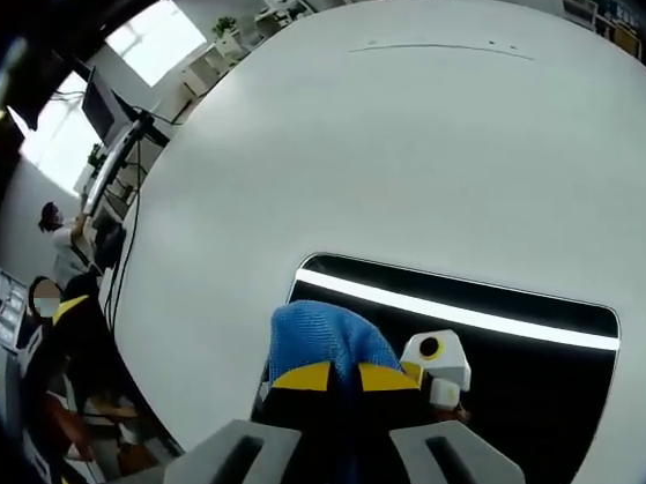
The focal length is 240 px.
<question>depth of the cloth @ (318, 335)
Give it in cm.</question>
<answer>10.8cm or so.</answer>
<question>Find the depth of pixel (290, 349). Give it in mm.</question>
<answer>It's about 110mm away.</answer>
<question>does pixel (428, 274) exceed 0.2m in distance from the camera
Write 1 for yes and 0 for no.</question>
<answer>0</answer>
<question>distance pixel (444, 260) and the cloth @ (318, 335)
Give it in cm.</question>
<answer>Estimated: 8.7cm.</answer>
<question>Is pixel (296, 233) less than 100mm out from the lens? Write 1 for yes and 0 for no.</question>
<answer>0</answer>
